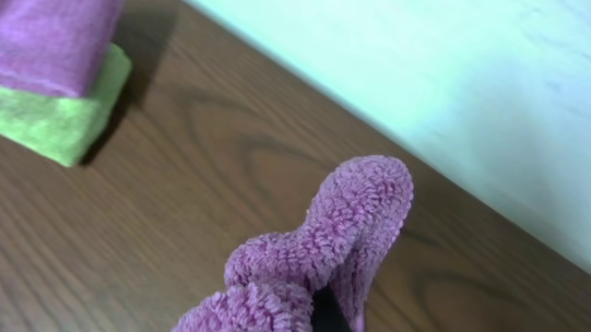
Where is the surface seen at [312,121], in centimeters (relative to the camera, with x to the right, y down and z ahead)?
(1.8, -4.6, 37.4)

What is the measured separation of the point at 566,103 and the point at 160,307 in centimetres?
34.9

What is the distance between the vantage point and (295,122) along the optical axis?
1.219ft

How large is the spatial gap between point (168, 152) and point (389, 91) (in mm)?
226

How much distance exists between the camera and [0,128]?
308 millimetres

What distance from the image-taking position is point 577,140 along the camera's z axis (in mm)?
268

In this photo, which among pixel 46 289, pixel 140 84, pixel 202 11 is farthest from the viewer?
pixel 202 11

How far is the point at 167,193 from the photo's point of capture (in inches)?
12.85

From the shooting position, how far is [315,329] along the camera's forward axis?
0.213 ft

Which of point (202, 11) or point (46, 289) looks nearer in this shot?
point (46, 289)

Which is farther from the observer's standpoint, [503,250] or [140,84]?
[140,84]

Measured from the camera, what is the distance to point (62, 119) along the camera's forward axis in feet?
1.039

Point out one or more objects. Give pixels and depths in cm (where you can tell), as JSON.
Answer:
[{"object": "pale wall", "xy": [477, 90], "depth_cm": 29.5}, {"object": "cloth", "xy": [314, 252]}]

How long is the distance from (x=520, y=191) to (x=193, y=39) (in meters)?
0.378

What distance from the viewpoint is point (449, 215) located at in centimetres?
33.9

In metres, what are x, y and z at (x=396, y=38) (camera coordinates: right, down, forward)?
(0.089, -0.113, 0.315)

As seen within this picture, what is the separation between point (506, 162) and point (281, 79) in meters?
0.240

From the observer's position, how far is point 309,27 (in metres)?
0.372
